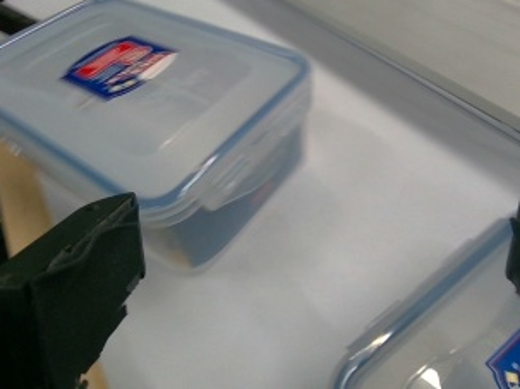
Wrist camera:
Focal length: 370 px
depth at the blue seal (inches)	7.3
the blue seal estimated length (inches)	7.2
